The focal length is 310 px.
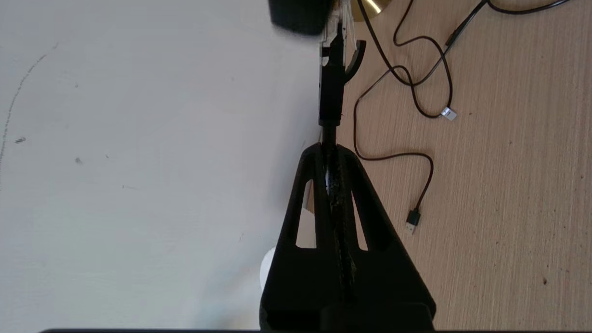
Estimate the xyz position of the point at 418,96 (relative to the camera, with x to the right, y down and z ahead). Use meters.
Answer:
(0.189, -0.107, 0.477)

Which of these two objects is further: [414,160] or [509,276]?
[414,160]

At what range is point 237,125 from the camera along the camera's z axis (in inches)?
18.63

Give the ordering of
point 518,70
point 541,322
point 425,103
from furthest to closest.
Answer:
point 425,103
point 518,70
point 541,322

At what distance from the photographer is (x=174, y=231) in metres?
0.41

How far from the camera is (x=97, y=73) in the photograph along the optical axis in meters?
0.36

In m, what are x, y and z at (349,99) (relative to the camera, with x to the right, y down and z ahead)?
(0.100, -0.125, 0.584)

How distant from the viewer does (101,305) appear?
35.0 centimetres

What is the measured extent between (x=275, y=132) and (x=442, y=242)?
0.30 metres

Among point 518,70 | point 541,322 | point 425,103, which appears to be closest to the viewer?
point 541,322

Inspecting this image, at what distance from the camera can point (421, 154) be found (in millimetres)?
444

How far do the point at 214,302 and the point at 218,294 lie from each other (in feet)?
0.04

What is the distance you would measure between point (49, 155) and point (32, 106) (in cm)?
5.2

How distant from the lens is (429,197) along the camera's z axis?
42.3 centimetres

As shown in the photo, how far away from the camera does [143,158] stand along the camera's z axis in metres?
0.39

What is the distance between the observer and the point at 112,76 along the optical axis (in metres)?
0.37

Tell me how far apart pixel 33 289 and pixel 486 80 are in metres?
0.57

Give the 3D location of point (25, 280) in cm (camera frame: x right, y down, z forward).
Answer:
(-26.8, 11.3, 31.1)

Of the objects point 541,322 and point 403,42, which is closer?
point 541,322

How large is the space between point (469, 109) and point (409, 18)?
20.7cm

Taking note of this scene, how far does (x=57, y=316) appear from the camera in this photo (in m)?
0.33

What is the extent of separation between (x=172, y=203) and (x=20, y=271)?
0.517 ft

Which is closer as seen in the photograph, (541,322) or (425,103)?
(541,322)
